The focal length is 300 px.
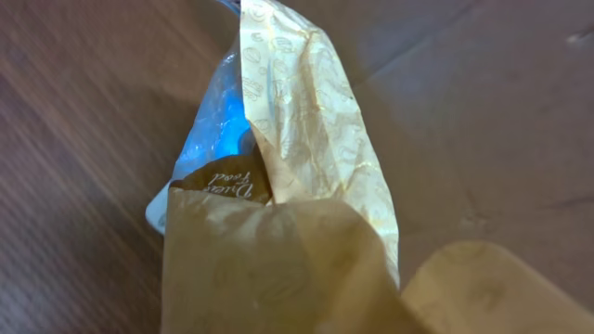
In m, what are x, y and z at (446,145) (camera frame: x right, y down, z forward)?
(0.113, -0.015, 0.221)

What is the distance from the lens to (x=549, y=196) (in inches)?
7.77

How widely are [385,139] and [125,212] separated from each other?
0.666ft

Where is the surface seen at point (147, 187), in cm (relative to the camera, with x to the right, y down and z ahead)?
(-10.5, 1.6, 21.4)

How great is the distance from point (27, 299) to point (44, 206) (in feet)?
0.168

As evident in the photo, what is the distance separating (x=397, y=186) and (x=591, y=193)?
0.124 meters

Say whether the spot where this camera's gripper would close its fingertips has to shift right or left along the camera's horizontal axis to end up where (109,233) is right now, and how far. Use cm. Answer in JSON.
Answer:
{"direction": "left", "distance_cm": 11.9}

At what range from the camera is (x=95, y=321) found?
0.573ft

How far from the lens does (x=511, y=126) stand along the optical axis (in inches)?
7.46

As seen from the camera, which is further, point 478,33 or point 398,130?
point 398,130

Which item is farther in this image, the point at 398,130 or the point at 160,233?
the point at 398,130

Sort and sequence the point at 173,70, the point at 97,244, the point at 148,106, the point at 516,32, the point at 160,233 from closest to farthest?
the point at 516,32, the point at 97,244, the point at 160,233, the point at 148,106, the point at 173,70

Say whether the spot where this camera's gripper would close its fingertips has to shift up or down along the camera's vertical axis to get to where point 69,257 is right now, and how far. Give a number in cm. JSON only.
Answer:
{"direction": "down", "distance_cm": 2.0}

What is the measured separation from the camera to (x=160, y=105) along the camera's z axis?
0.239 metres

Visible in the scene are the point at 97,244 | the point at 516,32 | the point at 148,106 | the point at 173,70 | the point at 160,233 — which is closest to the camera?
the point at 516,32

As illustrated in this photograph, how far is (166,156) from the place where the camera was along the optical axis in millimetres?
229

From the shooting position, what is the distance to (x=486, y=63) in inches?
7.08

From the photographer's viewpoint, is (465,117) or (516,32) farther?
(465,117)

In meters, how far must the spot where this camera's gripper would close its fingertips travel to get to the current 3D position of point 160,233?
0.149

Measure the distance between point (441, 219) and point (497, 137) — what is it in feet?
0.292

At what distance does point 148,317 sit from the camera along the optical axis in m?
0.190

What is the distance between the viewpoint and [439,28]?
0.185 metres

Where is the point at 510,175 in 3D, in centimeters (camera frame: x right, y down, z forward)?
(14.9, 0.7, 20.5)

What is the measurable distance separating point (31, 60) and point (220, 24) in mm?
160

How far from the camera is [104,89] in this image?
0.219m

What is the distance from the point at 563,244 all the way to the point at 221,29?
0.336 metres

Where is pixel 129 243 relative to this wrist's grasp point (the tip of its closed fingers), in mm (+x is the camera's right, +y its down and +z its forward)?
(-108, 17, 102)
